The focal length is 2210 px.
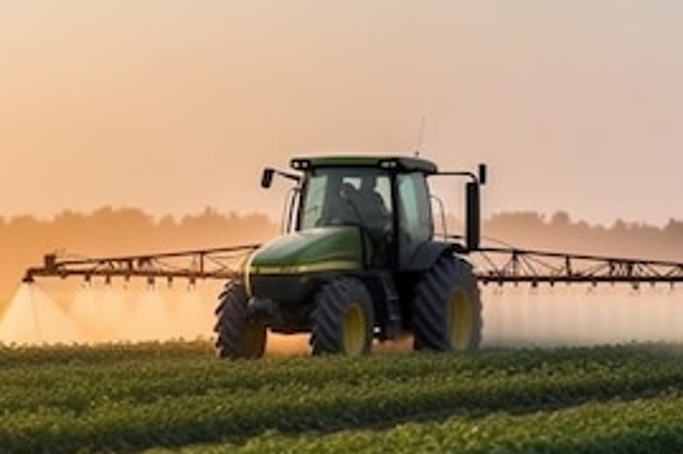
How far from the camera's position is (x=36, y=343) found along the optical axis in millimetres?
41733

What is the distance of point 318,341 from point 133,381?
4.33 metres

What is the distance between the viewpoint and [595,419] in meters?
23.4

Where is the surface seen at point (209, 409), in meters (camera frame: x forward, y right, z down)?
(25.95, -1.56, 2.16)

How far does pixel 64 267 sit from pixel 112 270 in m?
1.19

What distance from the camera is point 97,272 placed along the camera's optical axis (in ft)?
129

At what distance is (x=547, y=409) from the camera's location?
2987 centimetres

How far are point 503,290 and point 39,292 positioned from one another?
8.72 metres

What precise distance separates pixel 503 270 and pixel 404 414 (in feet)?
36.9

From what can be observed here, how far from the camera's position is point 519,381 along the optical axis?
3123cm

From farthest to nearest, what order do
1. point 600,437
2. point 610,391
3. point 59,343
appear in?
1. point 59,343
2. point 610,391
3. point 600,437

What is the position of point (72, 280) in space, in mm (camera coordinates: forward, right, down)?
(40926, -5012, 994)

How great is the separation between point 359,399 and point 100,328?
13.9m

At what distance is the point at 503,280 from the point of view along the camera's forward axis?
38947mm

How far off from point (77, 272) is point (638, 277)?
33.7 ft

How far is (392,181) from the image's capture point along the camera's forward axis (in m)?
34.5

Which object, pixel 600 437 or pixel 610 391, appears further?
pixel 610 391

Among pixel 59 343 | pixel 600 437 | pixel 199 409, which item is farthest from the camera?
pixel 59 343

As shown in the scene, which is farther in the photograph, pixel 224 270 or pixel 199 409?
pixel 224 270

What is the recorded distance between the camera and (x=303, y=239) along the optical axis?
110 feet

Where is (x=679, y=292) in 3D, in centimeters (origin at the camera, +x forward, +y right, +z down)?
(4114, 625, 122)

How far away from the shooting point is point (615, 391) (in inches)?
1287

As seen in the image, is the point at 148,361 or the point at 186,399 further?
the point at 148,361
